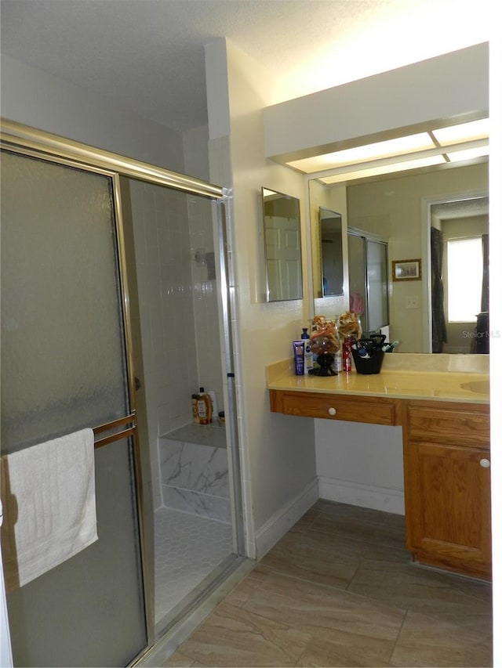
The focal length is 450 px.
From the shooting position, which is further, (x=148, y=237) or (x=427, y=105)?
(x=148, y=237)

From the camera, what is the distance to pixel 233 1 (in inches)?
68.2

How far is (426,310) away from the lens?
2.42 meters

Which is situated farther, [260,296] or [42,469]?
[260,296]

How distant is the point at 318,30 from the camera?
6.36 feet

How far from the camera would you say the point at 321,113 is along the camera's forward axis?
2.19 metres

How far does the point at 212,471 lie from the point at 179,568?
59 cm

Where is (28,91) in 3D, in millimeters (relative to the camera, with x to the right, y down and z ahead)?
(-1066, -1165, 2168)

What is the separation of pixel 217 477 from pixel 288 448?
1.59ft

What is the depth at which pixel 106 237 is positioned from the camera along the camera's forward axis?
1493 millimetres

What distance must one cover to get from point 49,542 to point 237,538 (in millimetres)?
1141

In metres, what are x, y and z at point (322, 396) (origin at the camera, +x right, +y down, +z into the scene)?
(0.35, 0.30, 2.19)

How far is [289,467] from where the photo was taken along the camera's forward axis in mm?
2523

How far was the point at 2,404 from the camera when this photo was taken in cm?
121

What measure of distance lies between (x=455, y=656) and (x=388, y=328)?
59.0 inches

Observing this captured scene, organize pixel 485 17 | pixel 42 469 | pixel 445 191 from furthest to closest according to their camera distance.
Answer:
pixel 445 191 → pixel 485 17 → pixel 42 469

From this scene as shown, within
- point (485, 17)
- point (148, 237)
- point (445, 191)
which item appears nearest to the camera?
point (485, 17)

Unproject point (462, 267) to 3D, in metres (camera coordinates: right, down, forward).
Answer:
(1.08, -0.34, 2.31)

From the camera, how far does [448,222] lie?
233 cm

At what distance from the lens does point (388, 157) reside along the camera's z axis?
243 cm

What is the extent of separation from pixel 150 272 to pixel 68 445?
5.64 feet

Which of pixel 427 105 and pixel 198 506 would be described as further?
pixel 198 506

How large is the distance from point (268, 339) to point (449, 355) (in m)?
0.95
